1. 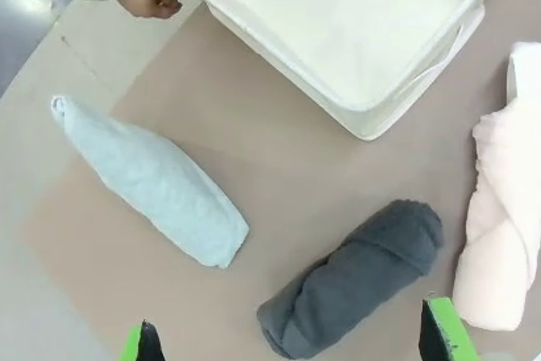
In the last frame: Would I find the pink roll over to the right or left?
right
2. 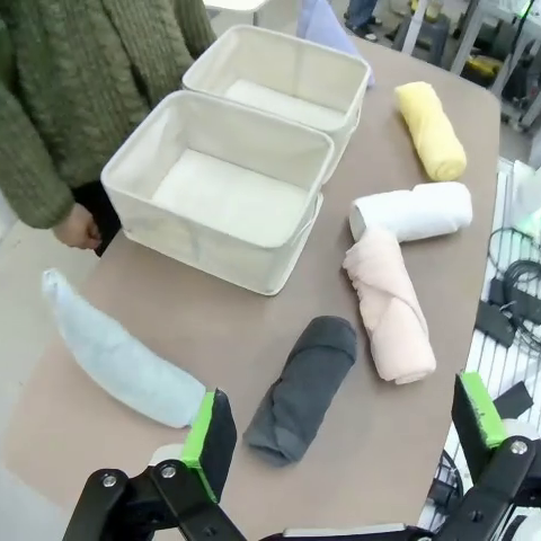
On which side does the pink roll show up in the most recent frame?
right
